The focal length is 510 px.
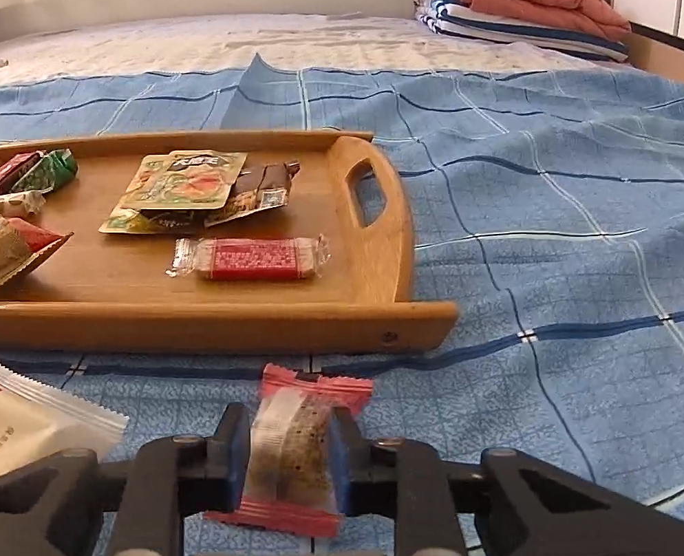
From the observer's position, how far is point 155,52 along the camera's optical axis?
0.891 meters

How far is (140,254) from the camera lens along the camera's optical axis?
0.275 m

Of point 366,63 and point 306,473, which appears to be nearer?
point 306,473

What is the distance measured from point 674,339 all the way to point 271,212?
257mm

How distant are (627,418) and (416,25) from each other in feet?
4.483

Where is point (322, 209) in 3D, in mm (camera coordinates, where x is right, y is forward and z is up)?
(-13, 333, 45)

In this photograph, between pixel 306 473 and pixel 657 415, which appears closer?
pixel 306 473

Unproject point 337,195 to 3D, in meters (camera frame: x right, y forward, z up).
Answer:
(-0.003, 0.346, 0.056)

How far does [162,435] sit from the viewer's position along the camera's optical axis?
0.184 meters

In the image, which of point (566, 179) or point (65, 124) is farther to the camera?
point (65, 124)

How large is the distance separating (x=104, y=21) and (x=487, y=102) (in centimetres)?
136.8

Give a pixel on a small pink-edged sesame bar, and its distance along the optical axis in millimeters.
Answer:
(291, 452), 136 millimeters

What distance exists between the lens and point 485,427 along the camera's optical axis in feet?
0.648

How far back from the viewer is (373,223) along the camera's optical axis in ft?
0.939

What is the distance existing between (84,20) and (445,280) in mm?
1645

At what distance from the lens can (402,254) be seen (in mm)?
249

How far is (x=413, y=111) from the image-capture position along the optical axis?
21.28 inches

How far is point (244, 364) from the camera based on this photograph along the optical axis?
220 mm
